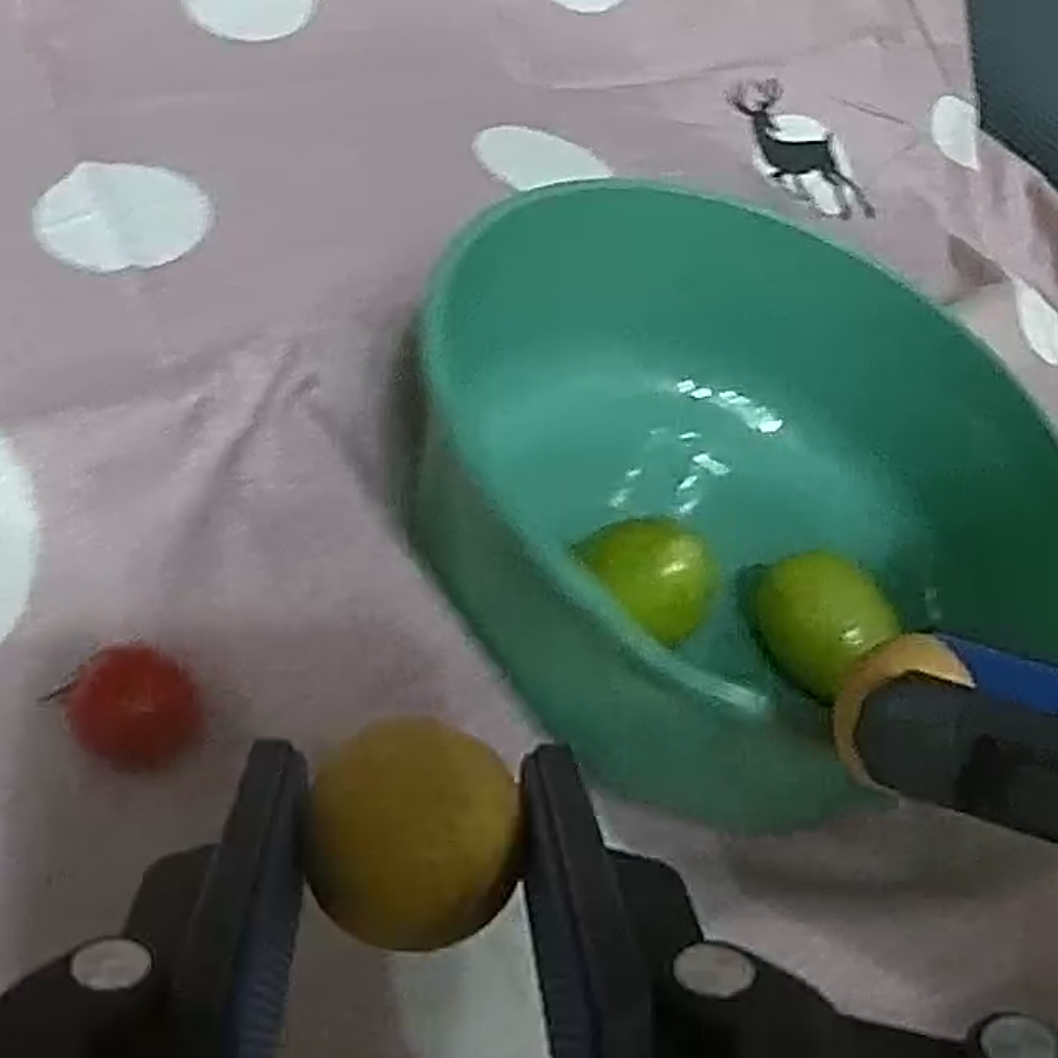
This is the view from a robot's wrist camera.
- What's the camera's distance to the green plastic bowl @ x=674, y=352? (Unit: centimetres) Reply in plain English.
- Measured from the camera, the green plastic bowl @ x=674, y=352 is 34.2 cm away.
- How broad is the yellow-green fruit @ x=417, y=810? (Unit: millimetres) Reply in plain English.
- To grasp the yellow-green fruit @ x=417, y=810, the gripper must open about 22 mm.
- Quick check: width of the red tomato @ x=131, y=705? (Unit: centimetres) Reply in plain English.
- A grasp on the red tomato @ x=131, y=705 requires a jaw opening of about 3.0 cm.
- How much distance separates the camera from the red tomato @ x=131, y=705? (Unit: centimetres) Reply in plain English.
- The estimated depth of the red tomato @ x=131, y=705 from the camera is 21.5 cm.
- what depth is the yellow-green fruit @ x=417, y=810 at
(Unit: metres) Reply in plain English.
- The distance from the camera to the yellow-green fruit @ x=417, y=810 is 0.106 m.
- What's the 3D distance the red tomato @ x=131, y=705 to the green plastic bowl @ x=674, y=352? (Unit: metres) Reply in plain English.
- The segment joining the red tomato @ x=131, y=705 and the green plastic bowl @ x=674, y=352 has a length of 0.220 m.
